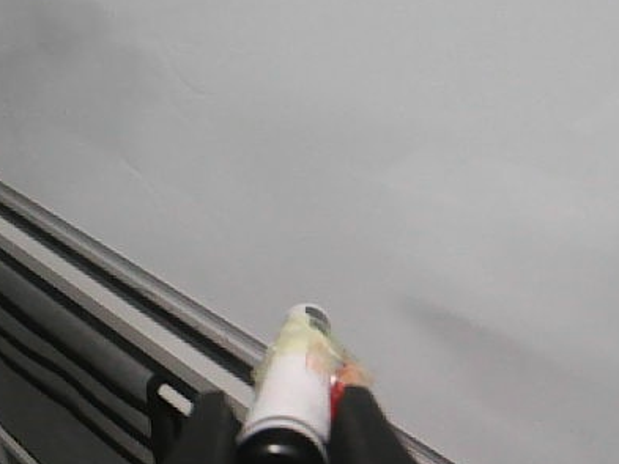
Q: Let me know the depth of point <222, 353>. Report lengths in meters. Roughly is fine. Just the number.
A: 0.48
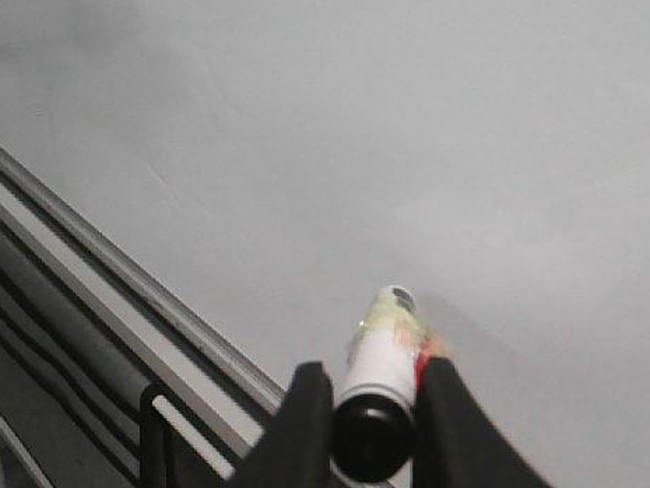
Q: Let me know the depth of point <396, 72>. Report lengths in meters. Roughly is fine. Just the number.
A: 0.25
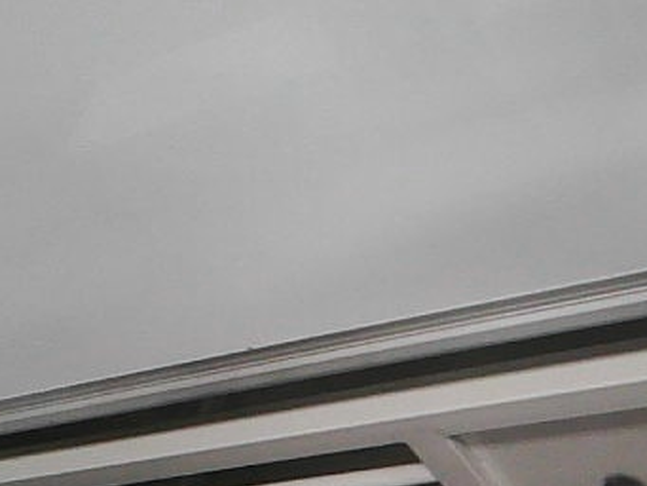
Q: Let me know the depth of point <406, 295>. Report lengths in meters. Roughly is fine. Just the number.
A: 0.33
